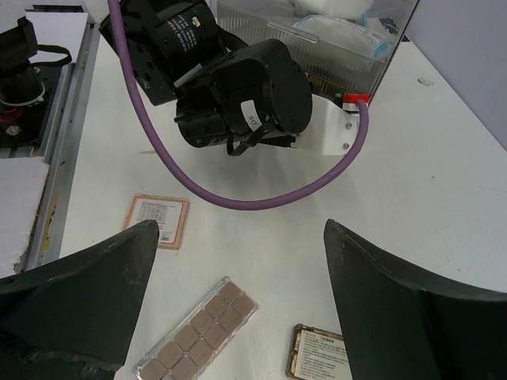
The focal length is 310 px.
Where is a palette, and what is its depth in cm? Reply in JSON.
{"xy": [182, 355], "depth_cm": 30.4}
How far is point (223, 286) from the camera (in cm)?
34.7
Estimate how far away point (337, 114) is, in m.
0.288
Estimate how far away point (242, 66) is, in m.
0.227
